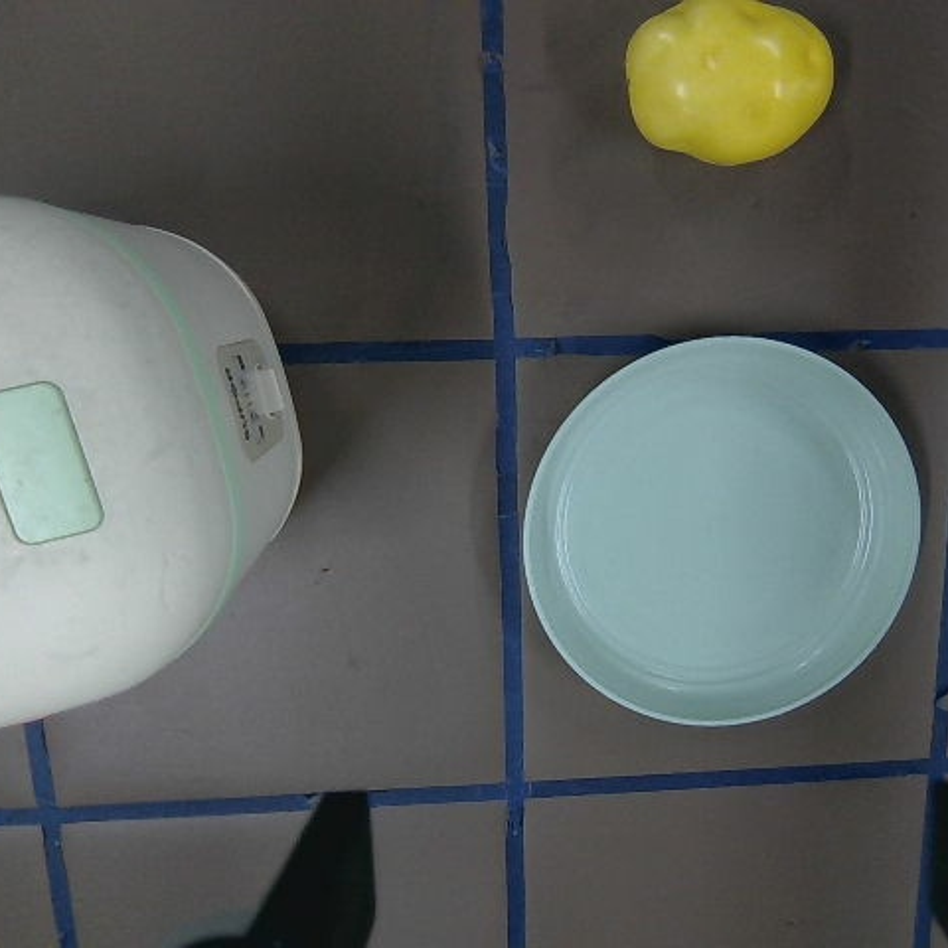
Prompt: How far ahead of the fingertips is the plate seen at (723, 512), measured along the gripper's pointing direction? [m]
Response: 0.312

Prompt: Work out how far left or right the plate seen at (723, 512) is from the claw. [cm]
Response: 6.2 right

